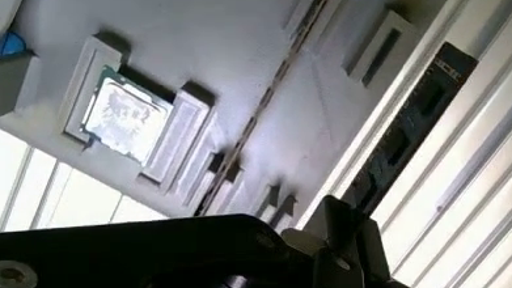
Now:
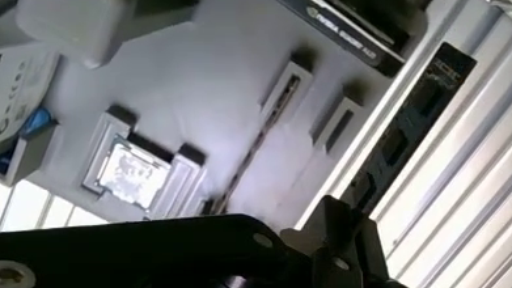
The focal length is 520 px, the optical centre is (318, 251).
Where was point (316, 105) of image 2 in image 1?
[352, 29]
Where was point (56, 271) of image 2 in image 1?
on the gripper
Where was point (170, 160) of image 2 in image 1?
[172, 99]
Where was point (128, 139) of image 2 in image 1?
[120, 72]
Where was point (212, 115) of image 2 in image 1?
[224, 43]
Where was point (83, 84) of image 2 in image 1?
[64, 2]
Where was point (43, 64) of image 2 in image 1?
out of view
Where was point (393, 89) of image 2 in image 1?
[447, 10]
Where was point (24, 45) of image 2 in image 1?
out of view
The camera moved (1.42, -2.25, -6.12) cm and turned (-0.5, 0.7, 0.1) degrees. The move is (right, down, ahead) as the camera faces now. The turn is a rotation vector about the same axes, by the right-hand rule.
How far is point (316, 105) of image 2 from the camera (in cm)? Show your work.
Same point in image 1: (352, 29)
Lens distortion: small
With the camera's turn undone = (352, 29) rotated by (0.5, -0.7, -0.1) degrees = (345, 24)
Parallax in y = 24 - 105 = -81 px
Pixels from centre = 24 - 251 = -227 px
Depth = (focal length * move down - pixels from centre * move ahead) / parallax = (520 * (-2.25) - (-227) * (-6.12)) / (-81) = (-1170 - 1389.24) / (-81) = -2559.24 / (-81) = 31.6 cm
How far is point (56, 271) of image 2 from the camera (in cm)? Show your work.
Same point in image 1: it moves with the camera, so can't triangulate
Estimated depth ≈ 7.7 cm
